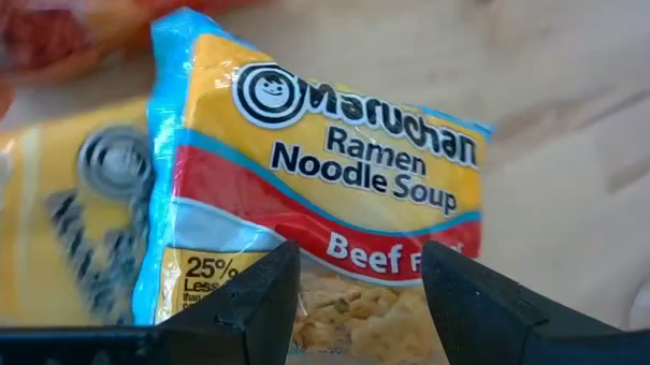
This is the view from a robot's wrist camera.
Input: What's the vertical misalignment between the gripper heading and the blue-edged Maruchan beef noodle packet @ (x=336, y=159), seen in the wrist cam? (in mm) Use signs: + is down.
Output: -28
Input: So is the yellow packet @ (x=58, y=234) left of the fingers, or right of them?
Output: left
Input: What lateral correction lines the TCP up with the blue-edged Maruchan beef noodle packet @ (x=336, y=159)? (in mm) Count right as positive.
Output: -8
